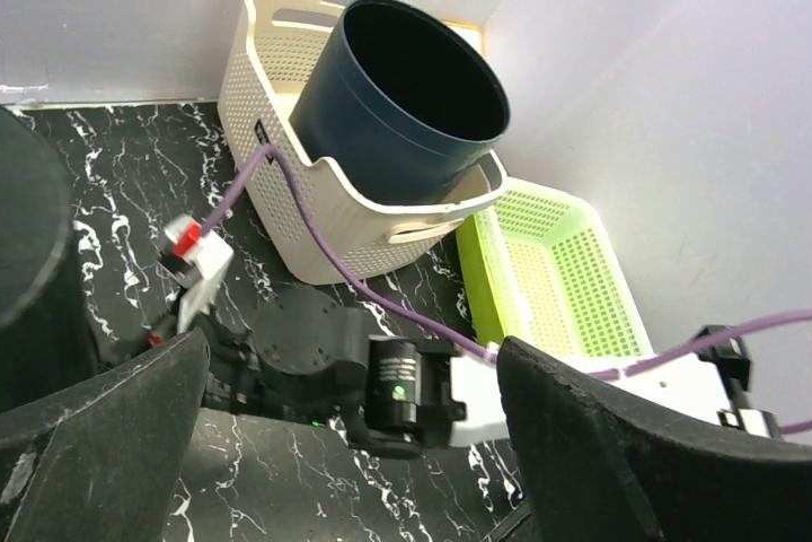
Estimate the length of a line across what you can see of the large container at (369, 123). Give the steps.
Actual size ≈ 19.8 cm
Edge pixels: (322, 51), (475, 161)
Size in pixels = sqrt((475 - 322)^2 + (161 - 51)^2) = 188 px
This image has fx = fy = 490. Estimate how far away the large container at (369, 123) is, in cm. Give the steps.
Depth = focal length * actual size / size in pixels = 490 * 19.8 / 188 = 51.6 cm
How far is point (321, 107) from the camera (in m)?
0.523
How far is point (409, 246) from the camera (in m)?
0.630
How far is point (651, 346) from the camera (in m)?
0.830
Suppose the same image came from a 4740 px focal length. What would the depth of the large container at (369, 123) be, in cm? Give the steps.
Depth = focal length * actual size / size in pixels = 4740 * 19.8 / 188 = 499.2 cm
